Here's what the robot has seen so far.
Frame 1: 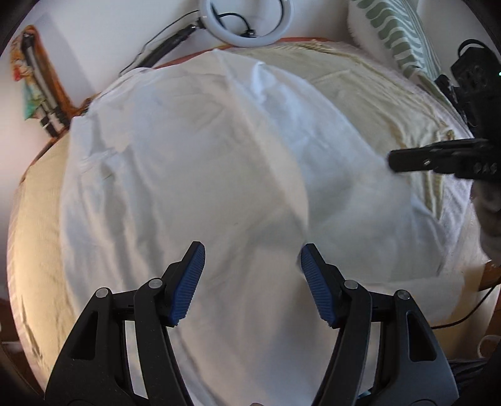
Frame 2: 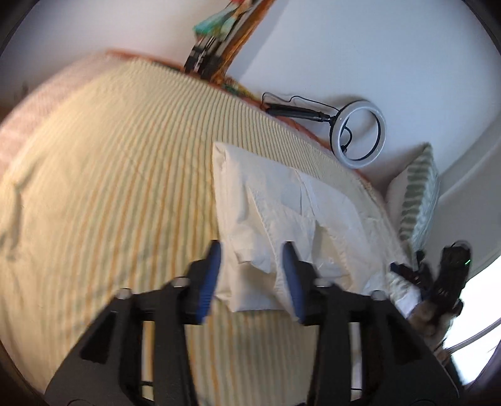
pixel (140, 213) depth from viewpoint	0.151 m.
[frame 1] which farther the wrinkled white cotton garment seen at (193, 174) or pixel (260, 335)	The wrinkled white cotton garment seen at (193, 174).
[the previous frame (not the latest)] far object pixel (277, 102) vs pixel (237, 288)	Pixel (277, 102).
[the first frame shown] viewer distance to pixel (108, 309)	0.049 m.
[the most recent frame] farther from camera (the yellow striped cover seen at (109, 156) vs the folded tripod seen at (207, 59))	The folded tripod.
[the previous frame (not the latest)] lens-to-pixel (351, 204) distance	0.150 m.
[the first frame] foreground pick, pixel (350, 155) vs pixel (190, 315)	Pixel (190, 315).
